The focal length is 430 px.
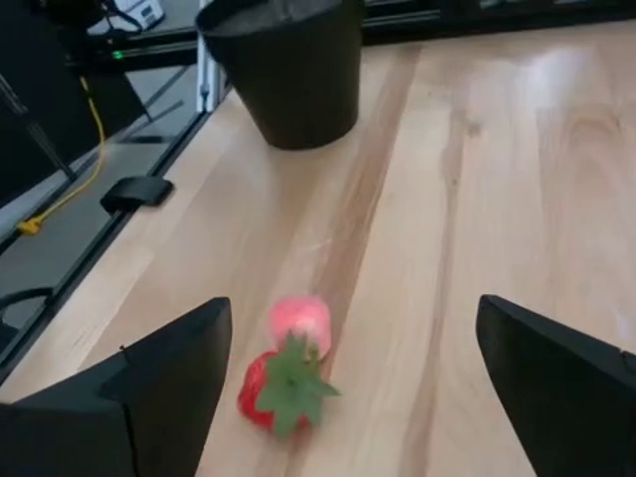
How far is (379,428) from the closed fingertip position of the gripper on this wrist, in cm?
8.9

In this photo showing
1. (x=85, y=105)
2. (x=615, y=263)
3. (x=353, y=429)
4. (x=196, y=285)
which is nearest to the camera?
(x=353, y=429)

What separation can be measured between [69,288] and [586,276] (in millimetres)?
299

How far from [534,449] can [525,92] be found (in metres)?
0.298

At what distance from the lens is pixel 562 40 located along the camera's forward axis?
0.355 meters

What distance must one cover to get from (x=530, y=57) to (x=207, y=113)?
286mm

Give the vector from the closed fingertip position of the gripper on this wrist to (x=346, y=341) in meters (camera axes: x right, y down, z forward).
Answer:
(0.005, 0.030, 0.096)

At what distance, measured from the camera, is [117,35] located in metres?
0.536

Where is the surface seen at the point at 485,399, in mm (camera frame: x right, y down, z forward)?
(68, 65, 173)

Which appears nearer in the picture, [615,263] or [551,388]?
[551,388]

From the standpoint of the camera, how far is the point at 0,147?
1924 mm

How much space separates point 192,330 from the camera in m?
0.083

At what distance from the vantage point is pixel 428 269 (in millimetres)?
225

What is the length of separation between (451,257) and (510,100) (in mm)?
158

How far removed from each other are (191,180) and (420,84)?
0.670 feet

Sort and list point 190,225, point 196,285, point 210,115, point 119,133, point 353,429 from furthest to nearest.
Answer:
point 119,133, point 210,115, point 190,225, point 196,285, point 353,429

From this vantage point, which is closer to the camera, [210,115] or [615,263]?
[615,263]

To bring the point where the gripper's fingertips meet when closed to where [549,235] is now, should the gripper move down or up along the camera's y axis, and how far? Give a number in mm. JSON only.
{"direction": "up", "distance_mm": 21}

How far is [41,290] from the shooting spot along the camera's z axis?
27.8 centimetres

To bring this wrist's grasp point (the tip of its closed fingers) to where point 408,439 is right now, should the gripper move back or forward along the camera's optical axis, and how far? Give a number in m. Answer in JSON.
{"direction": "forward", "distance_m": 0.060}

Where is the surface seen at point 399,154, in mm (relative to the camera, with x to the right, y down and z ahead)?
(56, -58, 298)

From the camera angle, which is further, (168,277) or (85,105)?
(85,105)

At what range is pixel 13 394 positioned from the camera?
22.6cm

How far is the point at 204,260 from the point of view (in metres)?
0.267

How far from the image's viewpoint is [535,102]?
1.000ft

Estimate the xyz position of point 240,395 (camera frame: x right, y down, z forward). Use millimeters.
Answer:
(-34, 69, 186)

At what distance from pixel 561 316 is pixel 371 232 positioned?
105 mm
